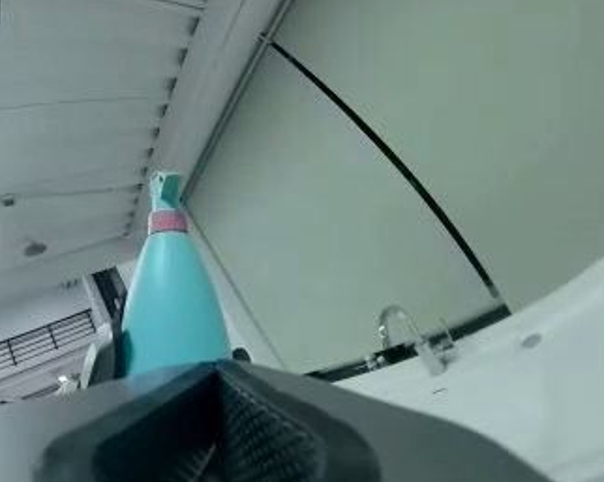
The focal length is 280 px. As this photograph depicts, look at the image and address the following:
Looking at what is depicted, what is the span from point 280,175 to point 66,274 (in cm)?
287.5

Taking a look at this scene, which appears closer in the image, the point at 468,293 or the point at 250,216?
the point at 468,293

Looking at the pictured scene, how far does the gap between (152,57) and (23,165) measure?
1.265m

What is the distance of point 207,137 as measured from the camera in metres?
2.202

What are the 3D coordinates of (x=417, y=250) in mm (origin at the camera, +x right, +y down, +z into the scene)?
(639, 53, 1600)

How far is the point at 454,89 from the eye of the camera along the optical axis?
4.045 feet

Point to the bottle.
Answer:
(167, 308)

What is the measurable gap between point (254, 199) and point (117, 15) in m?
1.585

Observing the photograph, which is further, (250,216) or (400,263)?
(250,216)

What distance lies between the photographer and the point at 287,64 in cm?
163.9

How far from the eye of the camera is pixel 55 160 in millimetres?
1549

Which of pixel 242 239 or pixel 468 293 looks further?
pixel 242 239

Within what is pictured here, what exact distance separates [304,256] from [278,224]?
1.002ft

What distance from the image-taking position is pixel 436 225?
150.6 centimetres

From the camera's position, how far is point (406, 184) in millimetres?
1526

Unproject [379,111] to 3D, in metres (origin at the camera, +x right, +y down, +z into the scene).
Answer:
(0.438, -0.673, 1.465)

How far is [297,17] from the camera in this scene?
1488 mm

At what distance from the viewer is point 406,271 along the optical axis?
167.6 centimetres
